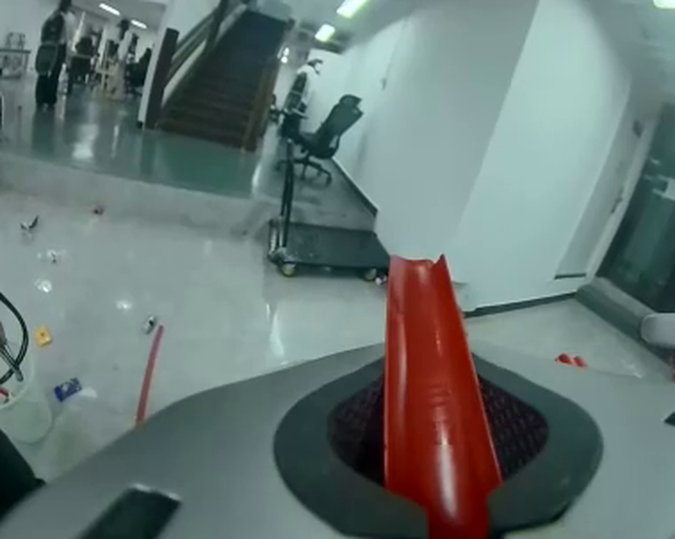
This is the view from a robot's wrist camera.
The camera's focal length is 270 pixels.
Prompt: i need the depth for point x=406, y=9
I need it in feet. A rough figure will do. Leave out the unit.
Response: 8

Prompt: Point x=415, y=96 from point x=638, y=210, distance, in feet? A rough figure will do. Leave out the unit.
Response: 11

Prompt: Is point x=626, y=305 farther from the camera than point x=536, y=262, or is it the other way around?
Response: point x=626, y=305

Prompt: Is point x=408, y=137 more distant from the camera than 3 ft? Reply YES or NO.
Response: YES

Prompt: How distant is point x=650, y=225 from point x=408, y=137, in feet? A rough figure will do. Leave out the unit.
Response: 11

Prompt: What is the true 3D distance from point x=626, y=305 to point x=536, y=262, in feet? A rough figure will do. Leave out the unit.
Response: 7

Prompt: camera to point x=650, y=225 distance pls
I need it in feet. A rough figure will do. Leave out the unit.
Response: 6

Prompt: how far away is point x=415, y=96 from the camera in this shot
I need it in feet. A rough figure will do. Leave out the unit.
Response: 7

